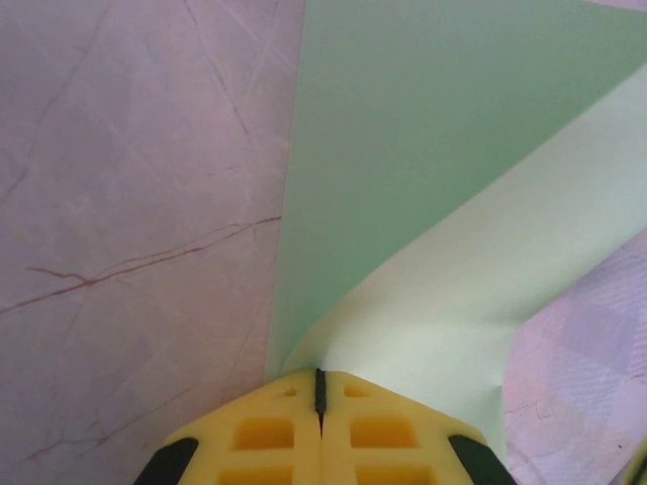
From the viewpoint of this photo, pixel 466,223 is 11.1 cm away.
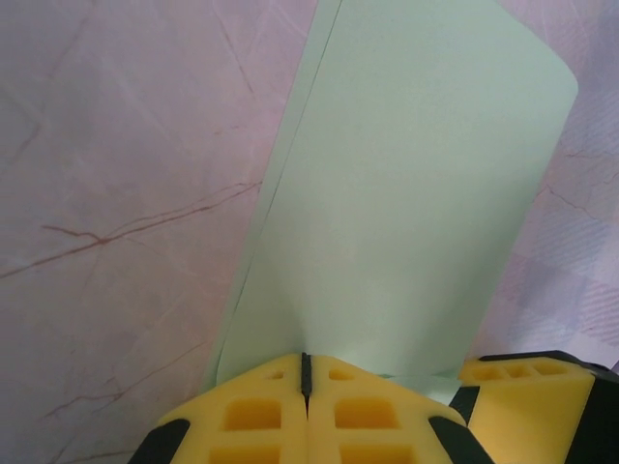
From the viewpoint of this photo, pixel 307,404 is 6.7 cm away.
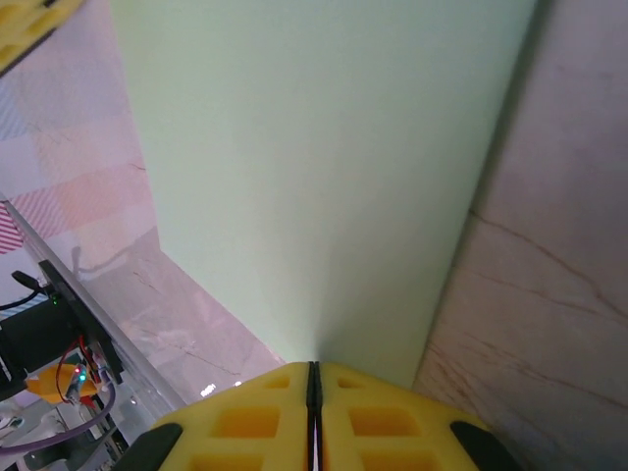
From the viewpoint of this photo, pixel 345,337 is 8.1 cm away.
